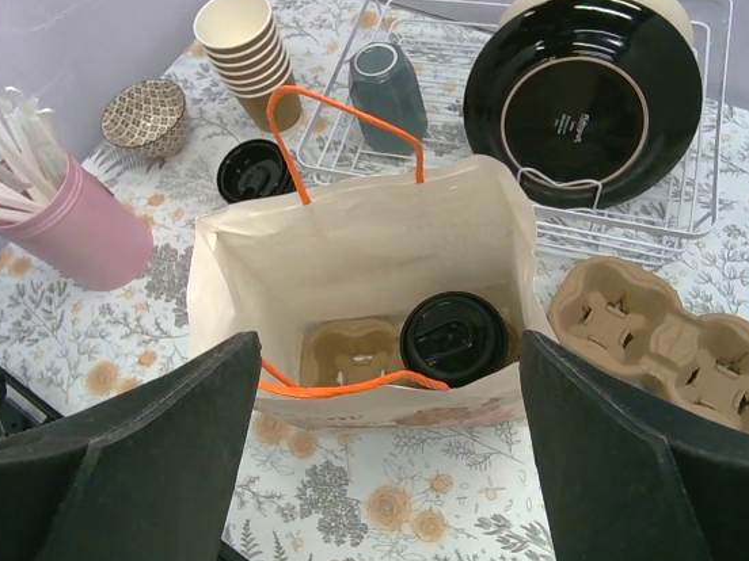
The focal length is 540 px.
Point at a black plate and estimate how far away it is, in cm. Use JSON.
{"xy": [582, 94], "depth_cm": 48.4}
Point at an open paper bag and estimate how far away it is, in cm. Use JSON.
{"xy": [365, 236], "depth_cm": 38.7}
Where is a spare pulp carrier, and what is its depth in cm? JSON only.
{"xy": [677, 344], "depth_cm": 45.7}
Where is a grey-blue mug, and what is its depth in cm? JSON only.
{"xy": [387, 94], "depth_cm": 57.2}
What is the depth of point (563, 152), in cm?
52.6
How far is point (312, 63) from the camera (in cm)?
77.2
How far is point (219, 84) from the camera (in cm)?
78.1
